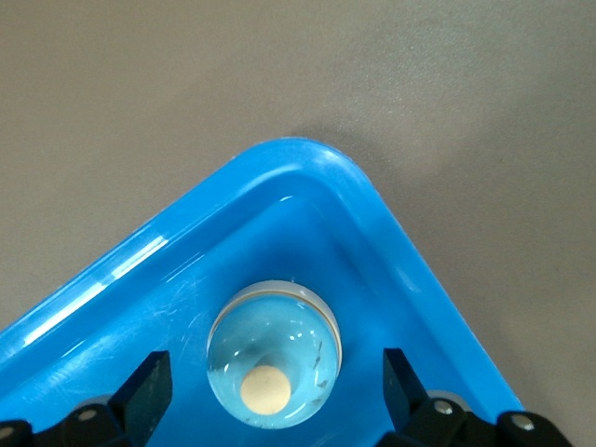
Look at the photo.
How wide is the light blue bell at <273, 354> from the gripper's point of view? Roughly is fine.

6 cm

